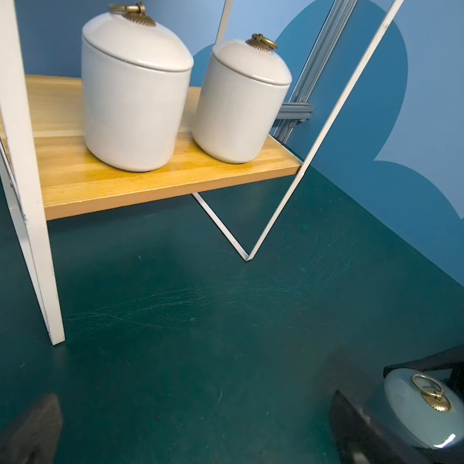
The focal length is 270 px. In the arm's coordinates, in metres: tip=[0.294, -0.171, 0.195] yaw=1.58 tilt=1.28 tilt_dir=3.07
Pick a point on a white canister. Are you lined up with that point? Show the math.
White canister: at (138, 61)
Where the gripper would land, going straight down: below the picture
Gap right in the picture ≈ -0.048 m
Gap up in the picture ≈ 0.151 m
Picture right, in the arm's axes = (cos(yaw), sin(yaw)) = (cos(1.58), sin(1.58)) = (-0.009, 1.000)
Picture up, in the arm's axes = (-sin(yaw), cos(yaw)) = (-1.000, -0.009)
Move = gap right * picture right + gap up * picture up = -0.048 * (-0.009, 1.000) + 0.151 * (-1.000, -0.009) = (-0.151, -0.049) m
Goal = tip + move = (0.294, -0.171) + (-0.151, -0.049) = (0.143, -0.220) m
Distance to move = sqrt((-0.151)^2 + (-0.049)^2) = 0.159 m
Lined up (within 0.02 m)? 0.159 >= 0.02, so no
